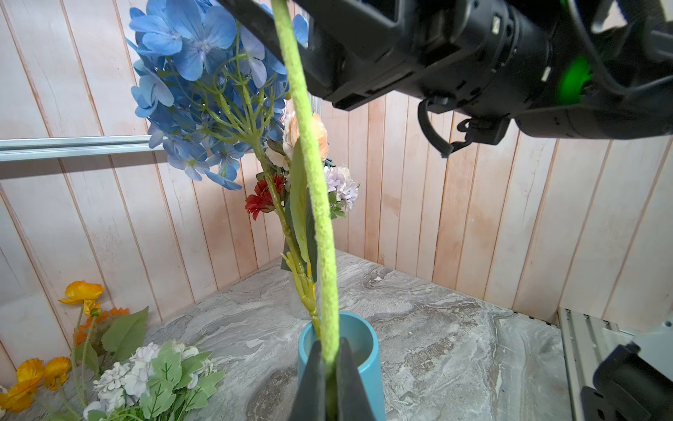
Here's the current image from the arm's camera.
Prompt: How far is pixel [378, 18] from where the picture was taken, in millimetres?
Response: 86

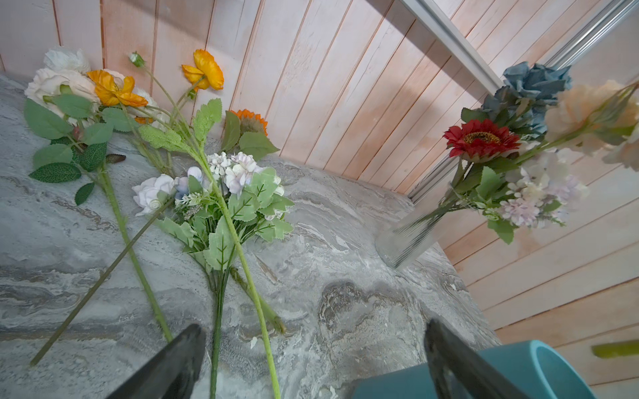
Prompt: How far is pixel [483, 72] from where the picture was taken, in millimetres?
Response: 525

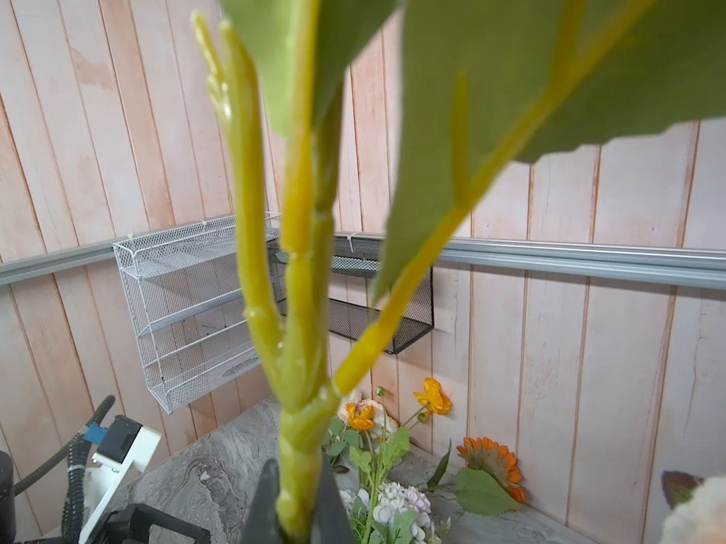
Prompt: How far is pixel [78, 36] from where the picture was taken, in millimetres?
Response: 543

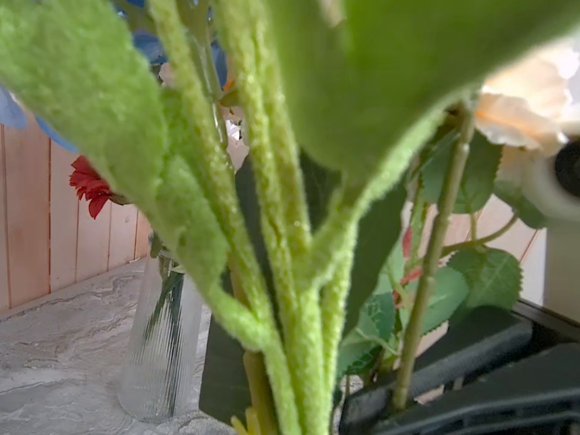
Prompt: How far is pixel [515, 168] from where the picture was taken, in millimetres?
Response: 150

